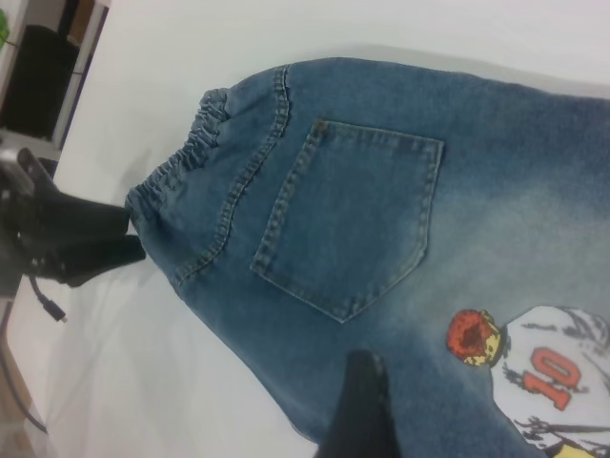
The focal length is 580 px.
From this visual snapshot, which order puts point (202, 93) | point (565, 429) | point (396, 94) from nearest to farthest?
point (565, 429) → point (396, 94) → point (202, 93)

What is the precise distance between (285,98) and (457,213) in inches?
6.99

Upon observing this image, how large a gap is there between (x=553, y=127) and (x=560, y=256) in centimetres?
6.7

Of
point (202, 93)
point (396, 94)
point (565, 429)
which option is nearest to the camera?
point (565, 429)

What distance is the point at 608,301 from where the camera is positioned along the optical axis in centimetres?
26.5

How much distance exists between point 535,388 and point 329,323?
0.422 feet

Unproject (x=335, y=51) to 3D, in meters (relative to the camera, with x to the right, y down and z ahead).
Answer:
(0.026, -0.133, 0.423)

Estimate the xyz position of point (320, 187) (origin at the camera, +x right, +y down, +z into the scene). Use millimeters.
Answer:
(15, -33, 403)

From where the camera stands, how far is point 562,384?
0.27 metres

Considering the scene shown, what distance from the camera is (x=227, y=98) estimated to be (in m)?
0.49

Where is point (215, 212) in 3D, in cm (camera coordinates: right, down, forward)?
(-6.7, -1.8, 46.5)

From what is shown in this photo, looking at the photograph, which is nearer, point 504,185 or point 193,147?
point 504,185

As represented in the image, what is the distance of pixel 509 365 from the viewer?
28.7 cm

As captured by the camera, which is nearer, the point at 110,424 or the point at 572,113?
the point at 572,113

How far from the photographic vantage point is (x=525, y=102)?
314 millimetres

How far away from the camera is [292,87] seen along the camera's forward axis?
439 mm

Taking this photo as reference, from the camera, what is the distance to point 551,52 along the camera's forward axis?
1.021 feet

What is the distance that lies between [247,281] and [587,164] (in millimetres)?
235

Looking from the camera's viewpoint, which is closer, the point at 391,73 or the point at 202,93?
the point at 391,73

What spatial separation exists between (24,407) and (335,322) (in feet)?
1.65

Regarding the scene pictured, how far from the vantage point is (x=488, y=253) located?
1.013 ft

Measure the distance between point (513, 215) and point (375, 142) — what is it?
0.11m

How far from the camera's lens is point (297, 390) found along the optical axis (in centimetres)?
36.0
